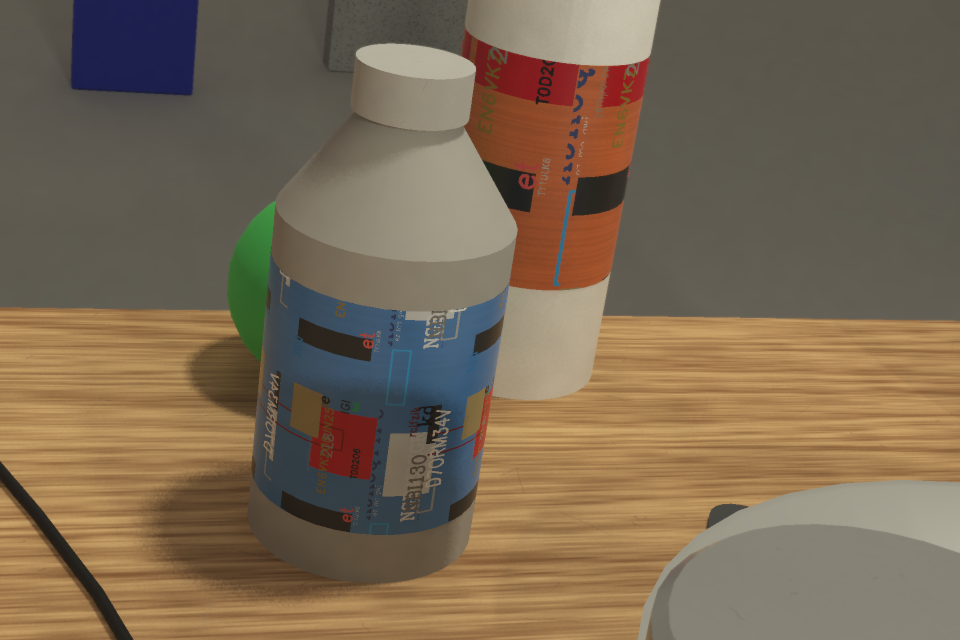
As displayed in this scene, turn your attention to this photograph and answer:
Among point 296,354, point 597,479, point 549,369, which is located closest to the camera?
point 296,354

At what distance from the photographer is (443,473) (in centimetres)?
41.9

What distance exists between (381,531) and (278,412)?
0.134 feet

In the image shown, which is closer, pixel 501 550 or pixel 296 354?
pixel 296 354

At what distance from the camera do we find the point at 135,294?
2.129m

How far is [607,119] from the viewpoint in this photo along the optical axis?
0.500 metres

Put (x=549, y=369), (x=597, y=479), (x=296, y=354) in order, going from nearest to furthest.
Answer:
(x=296, y=354) → (x=597, y=479) → (x=549, y=369)

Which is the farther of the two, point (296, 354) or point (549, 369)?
point (549, 369)

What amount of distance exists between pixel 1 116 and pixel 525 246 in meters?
2.355

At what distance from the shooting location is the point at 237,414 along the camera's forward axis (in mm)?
499

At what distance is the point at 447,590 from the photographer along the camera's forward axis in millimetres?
426

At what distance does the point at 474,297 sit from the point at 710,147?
108.15 inches

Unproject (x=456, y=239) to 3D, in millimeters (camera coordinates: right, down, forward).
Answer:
(-6, -20, 392)

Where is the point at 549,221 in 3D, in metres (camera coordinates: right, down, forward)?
(0.022, -0.031, 0.508)

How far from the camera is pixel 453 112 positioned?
39.3cm

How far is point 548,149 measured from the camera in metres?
0.498

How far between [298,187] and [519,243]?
0.123 metres

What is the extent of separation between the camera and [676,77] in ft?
11.601

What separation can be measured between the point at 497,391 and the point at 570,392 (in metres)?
0.027

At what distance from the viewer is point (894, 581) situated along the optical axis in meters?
0.230

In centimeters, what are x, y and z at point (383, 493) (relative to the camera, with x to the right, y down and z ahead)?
(-2.5, 4.5, 41.3)

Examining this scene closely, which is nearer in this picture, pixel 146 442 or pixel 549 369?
pixel 146 442
